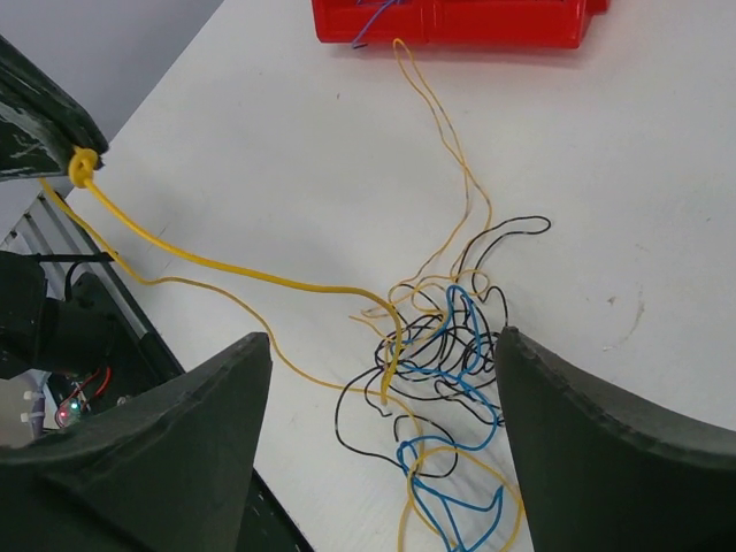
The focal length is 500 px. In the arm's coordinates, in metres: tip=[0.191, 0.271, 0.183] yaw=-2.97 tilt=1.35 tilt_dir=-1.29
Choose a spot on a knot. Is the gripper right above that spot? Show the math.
Knot: at (83, 161)
Spot straight below the gripper: (516, 422)
Offset right in the picture ≈ -0.055 m
Offset up in the picture ≈ 0.038 m
Picture right, in the arm's axes = (cos(yaw), sin(yaw)) = (cos(-2.97), sin(-2.97)) = (-0.985, -0.171)
Picture up, in the arm's axes = (-sin(yaw), cos(yaw)) = (0.171, -0.985)
Move = offset right × picture right + offset up × picture up = -0.055 × (-0.985, -0.171) + 0.038 × (0.171, -0.985) = (0.061, -0.028) m
New position = tip + move = (0.191, 0.271) + (0.061, -0.028) = (0.252, 0.243) m
Distance to move = √(0.061² + (-0.028)²) = 0.067 m
Lined up (within 0.02 m)? 0.067 ≥ 0.02, so no
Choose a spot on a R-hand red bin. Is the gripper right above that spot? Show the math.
R-hand red bin: at (530, 23)
Spot straight below the gripper: (516, 422)
Offset right in the picture ≈ 0.050 m
Offset up in the picture ≈ 0.256 m
Picture right, in the arm's axes = (cos(yaw), sin(yaw)) = (cos(-2.97), sin(-2.97)) = (-0.985, -0.171)
Picture up, in the arm's axes = (-sin(yaw), cos(yaw)) = (0.171, -0.985)
Move = offset right × picture right + offset up × picture up = 0.050 × (-0.985, -0.171) + 0.256 × (0.171, -0.985) = (-0.005, -0.261) m
New position = tip + move = (0.191, 0.271) + (-0.005, -0.261) = (0.186, 0.010) m
Distance to move = √((-0.005)² + (-0.261)²) = 0.261 m
Lined up (within 0.02 m)? 0.261 ≥ 0.02, so no
